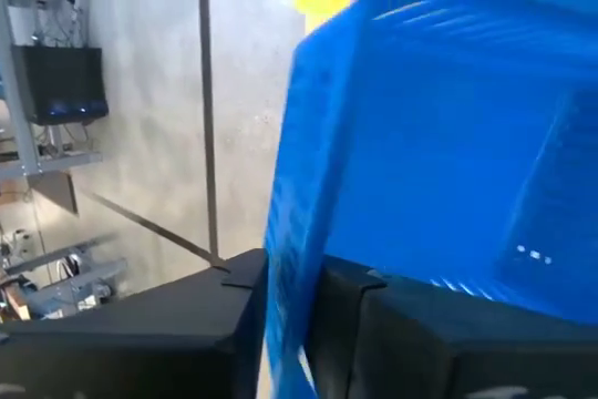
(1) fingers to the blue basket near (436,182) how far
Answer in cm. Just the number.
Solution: 9.6
